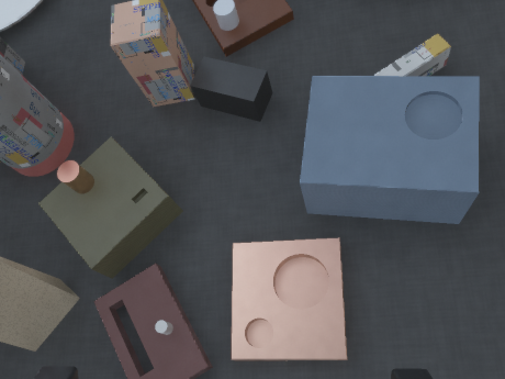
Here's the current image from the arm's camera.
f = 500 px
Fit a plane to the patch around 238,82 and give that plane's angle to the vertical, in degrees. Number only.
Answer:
90
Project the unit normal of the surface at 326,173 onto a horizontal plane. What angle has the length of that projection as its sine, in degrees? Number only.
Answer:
0
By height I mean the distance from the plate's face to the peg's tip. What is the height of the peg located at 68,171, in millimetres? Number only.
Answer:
19
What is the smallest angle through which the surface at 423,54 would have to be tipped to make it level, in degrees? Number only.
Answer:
1
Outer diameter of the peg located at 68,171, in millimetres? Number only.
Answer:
15
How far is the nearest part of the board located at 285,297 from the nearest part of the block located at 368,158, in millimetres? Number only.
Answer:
17
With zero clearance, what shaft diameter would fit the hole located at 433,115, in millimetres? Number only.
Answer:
29
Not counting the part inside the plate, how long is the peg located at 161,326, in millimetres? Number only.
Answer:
10
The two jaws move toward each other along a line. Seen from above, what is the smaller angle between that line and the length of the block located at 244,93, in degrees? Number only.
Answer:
22
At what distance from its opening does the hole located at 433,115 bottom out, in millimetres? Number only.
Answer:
3
